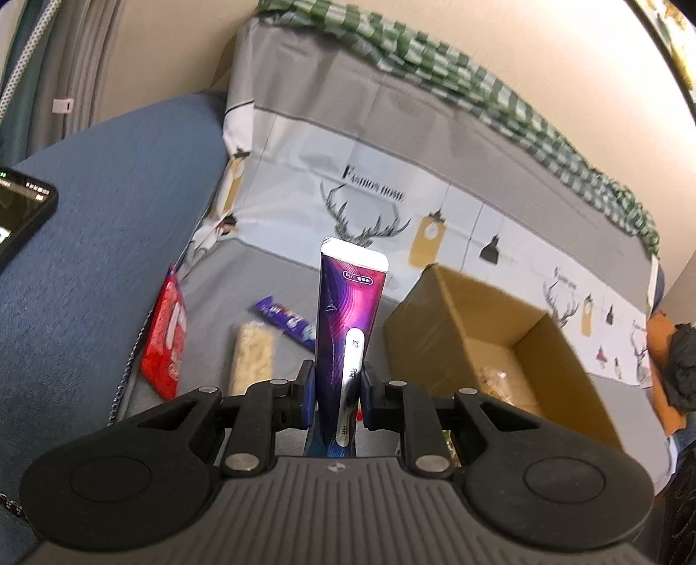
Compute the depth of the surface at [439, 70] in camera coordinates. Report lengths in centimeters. Estimated at 51.9 cm.
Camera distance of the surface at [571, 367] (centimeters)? Close to 42.0 cm.
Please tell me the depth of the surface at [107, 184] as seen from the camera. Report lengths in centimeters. The surface at [107, 184] sits about 20.1 cm away.
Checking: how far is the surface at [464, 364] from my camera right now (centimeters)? 29.8 cm from the camera.
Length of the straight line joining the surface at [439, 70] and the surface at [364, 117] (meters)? Around 0.194 m, point to point.
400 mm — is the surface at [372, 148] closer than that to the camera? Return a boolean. false
